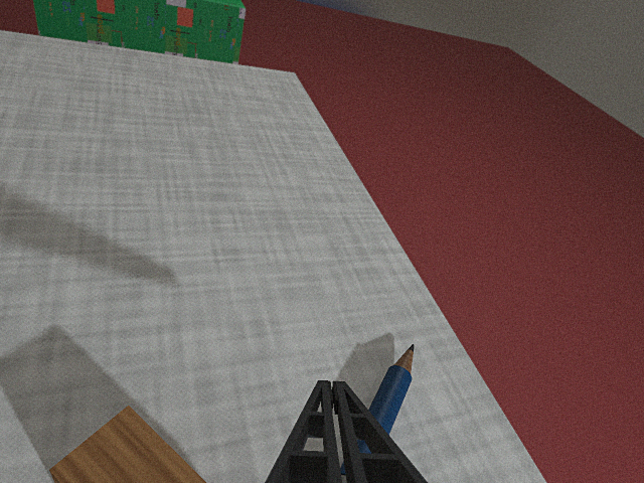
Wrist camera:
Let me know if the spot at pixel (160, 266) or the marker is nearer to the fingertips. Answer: the marker
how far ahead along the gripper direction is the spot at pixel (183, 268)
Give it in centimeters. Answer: 8.6 cm
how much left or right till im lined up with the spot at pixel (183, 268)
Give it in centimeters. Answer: left 7.7 cm
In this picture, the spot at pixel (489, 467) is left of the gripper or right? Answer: right
